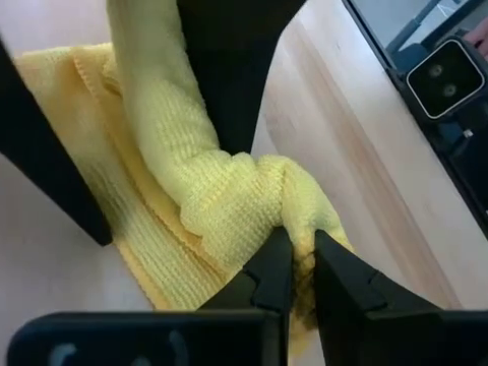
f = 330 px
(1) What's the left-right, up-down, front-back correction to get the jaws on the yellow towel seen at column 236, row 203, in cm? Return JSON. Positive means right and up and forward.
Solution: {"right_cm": -2.0, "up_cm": 1.5, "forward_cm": -0.3}
